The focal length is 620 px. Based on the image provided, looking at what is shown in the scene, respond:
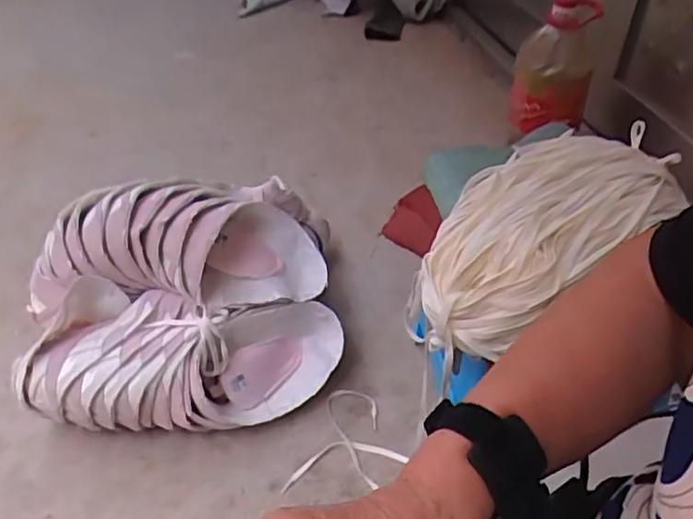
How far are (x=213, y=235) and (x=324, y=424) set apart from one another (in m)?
0.311

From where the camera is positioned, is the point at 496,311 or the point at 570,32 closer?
the point at 496,311

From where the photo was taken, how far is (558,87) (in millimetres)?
1227

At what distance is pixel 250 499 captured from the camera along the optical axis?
807mm

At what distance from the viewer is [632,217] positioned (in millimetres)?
650

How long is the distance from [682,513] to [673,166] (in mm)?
613

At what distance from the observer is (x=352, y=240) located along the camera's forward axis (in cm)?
123.3

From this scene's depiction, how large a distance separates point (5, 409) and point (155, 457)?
0.801 feet

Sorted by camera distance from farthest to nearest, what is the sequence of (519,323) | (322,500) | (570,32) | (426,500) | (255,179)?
(255,179), (570,32), (322,500), (519,323), (426,500)

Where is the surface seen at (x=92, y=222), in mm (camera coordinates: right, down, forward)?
(-335, -48, 847)

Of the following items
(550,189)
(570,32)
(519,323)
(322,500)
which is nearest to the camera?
(519,323)

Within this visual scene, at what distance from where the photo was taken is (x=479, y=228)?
0.664 meters

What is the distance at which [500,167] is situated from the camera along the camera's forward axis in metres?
0.748

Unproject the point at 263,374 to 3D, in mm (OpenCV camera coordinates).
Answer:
(-118, 165, 898)

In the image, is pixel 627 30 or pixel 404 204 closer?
pixel 404 204

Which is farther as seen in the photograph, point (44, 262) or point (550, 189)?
point (44, 262)

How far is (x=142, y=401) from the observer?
828 mm

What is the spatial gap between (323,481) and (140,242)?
1.312ft

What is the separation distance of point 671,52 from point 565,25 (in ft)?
0.647

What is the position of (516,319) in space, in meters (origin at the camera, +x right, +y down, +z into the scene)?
(0.167, 0.059, 0.604)

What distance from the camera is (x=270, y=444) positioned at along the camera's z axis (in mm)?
879

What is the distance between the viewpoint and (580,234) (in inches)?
24.94

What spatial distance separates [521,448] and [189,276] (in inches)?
24.39
